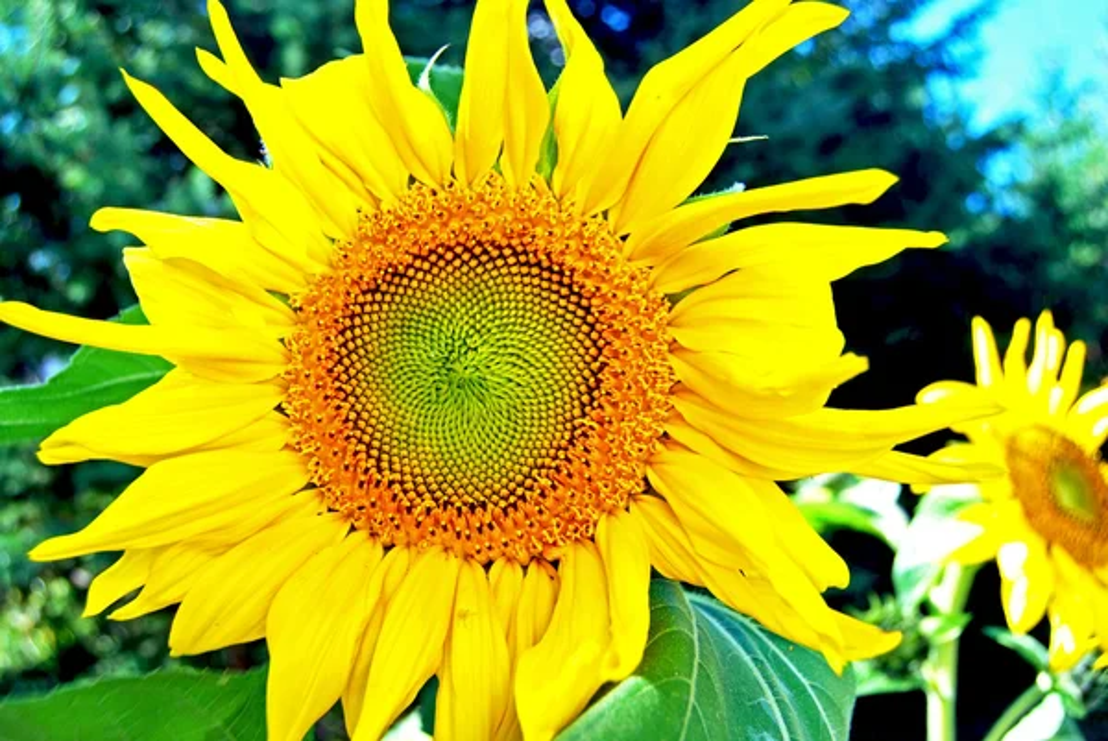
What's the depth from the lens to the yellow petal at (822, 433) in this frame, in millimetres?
The yellow petal at (822, 433) sits about 503 millimetres away.
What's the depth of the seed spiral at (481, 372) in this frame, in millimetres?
The seed spiral at (481, 372) sits about 556 millimetres away.
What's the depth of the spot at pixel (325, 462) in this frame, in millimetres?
The spot at pixel (325, 462) sits about 550 millimetres away.
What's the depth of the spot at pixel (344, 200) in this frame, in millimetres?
The spot at pixel (344, 200) sits about 539 millimetres away.
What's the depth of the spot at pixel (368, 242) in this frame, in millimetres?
The spot at pixel (368, 242) sits about 550 millimetres away.
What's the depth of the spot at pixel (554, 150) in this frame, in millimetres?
The spot at pixel (554, 150) sits about 540 millimetres away.
